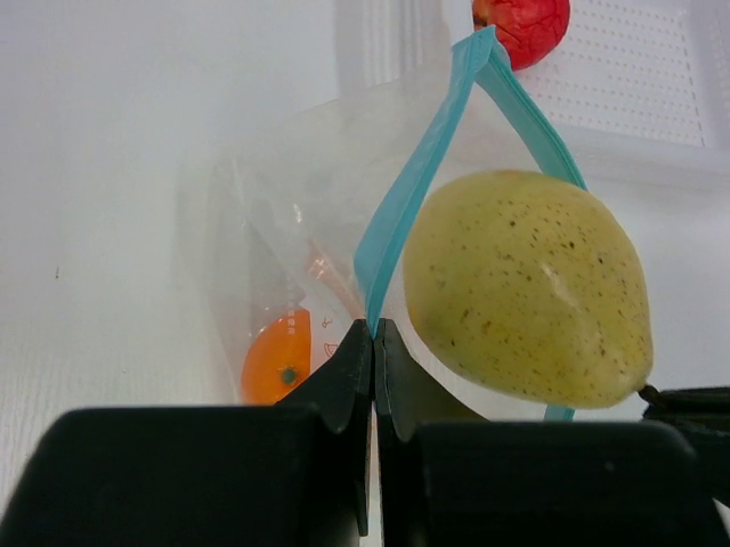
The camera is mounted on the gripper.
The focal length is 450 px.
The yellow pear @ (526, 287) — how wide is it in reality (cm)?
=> Close to 6.9 cm.
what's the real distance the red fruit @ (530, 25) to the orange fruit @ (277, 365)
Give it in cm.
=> About 28.3 cm.
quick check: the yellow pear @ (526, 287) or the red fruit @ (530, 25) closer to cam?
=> The closer one is the yellow pear.
